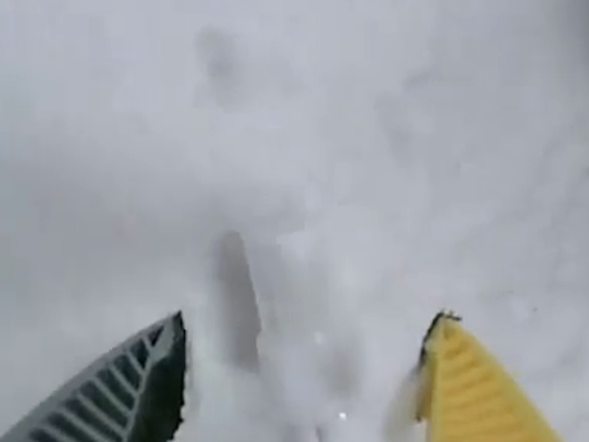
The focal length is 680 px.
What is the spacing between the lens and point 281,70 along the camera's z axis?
0.14 meters

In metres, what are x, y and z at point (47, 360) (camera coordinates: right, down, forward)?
(-0.056, 0.032, 0.152)

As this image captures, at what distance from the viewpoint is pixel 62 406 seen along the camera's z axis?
102mm

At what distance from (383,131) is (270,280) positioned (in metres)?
0.04

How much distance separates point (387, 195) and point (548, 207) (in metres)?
0.03

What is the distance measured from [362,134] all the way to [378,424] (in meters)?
0.07

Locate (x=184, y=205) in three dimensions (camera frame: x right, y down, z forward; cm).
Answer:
(-2.3, -0.3, 14.4)

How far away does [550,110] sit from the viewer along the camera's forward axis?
0.14 m

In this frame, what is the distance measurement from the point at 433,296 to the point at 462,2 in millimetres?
60

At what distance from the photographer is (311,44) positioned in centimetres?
13.7

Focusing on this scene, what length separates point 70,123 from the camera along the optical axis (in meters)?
0.14

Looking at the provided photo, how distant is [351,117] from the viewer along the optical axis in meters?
0.14

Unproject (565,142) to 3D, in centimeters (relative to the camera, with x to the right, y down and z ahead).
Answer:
(5.4, -1.6, 14.4)

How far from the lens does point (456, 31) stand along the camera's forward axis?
138mm

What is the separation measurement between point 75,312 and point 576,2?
0.12 m

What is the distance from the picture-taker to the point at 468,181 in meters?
0.14

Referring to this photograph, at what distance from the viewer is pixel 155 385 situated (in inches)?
4.44

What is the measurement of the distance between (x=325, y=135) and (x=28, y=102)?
2.42 inches
